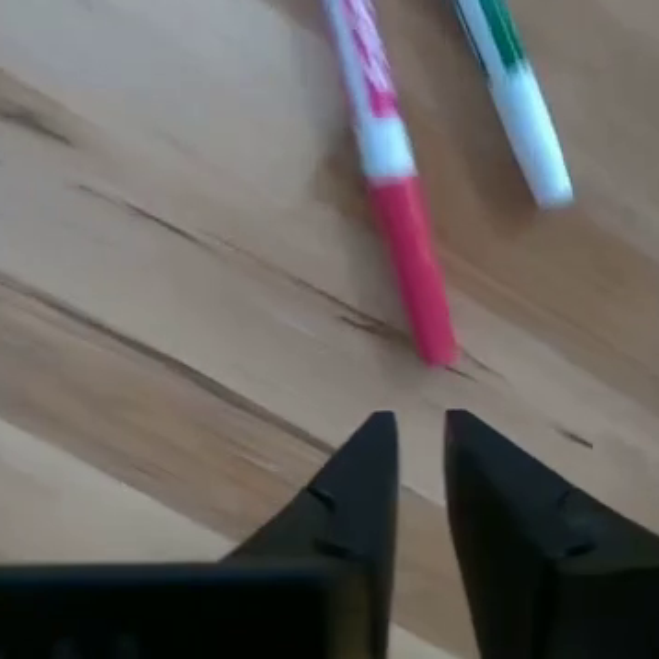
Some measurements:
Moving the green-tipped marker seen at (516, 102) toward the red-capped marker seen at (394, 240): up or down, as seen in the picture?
Down
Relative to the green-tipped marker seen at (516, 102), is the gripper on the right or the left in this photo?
Left
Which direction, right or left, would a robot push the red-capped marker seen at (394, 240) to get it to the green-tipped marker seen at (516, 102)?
Right
